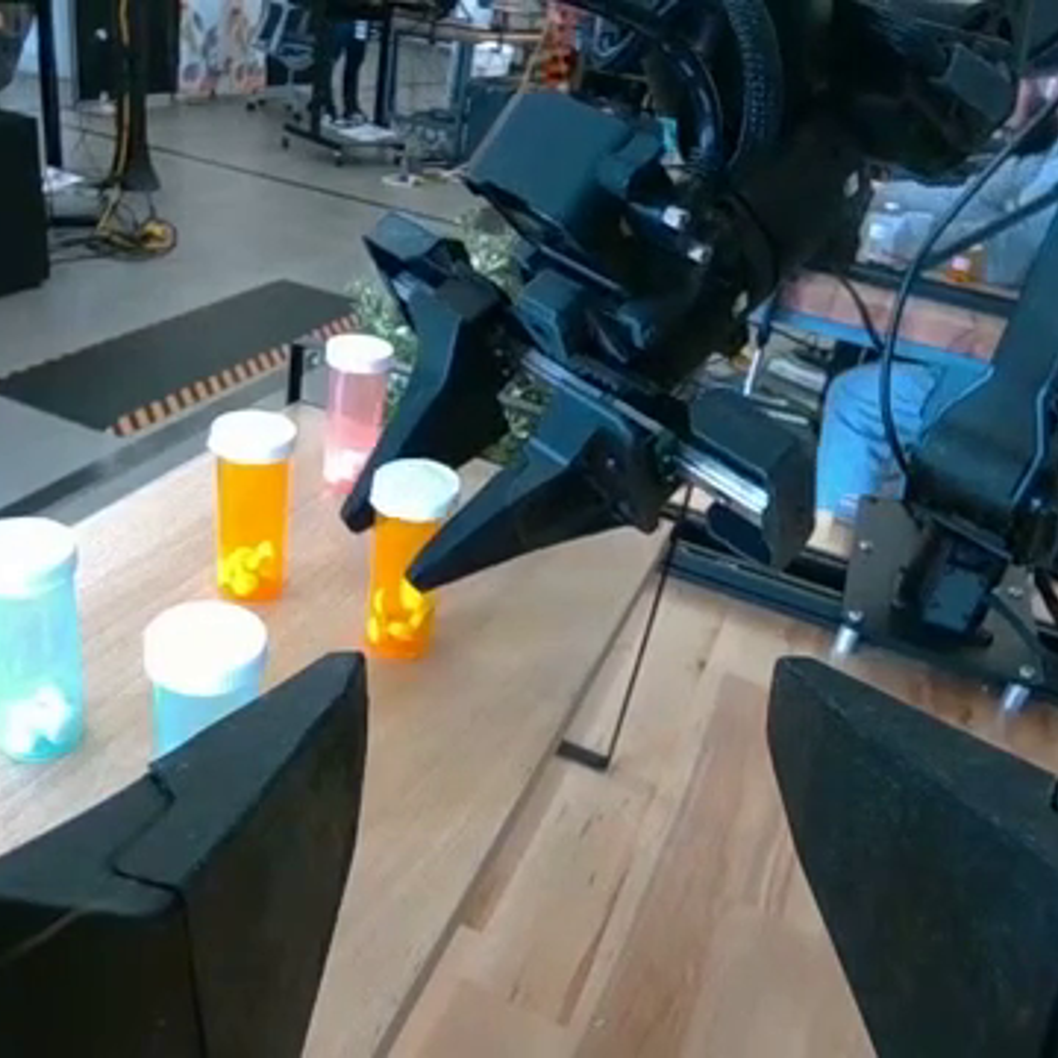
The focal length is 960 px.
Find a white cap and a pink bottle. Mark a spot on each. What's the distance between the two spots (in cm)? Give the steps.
White cap: at (204, 642), depth ≈ 21.4 cm
Pink bottle: at (360, 354), depth ≈ 38.5 cm
Difference in the image plane ≈ 9.8 cm
Depth difference = 38.5 - 21.4 = 17.1 cm
Total distance = √(difference in the image plane² + depth difference²) = √(9.8² + 17.1²) = 19.7 cm
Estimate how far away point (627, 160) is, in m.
0.272
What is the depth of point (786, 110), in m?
0.275
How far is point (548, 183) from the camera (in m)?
0.278
